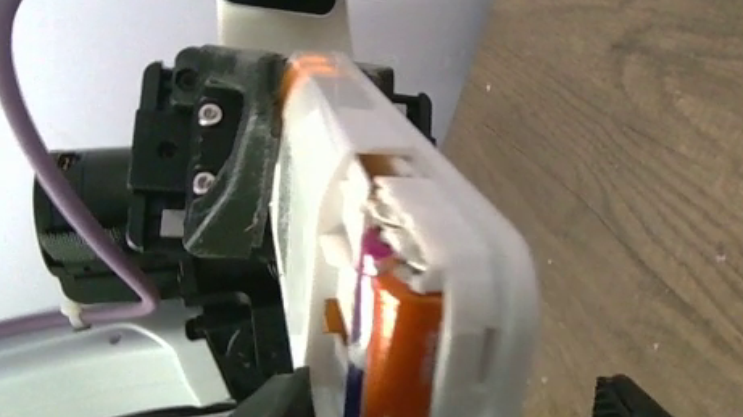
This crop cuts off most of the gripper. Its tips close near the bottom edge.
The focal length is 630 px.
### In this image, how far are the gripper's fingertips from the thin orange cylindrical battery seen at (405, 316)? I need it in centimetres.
I'd put it at 4.1 centimetres.

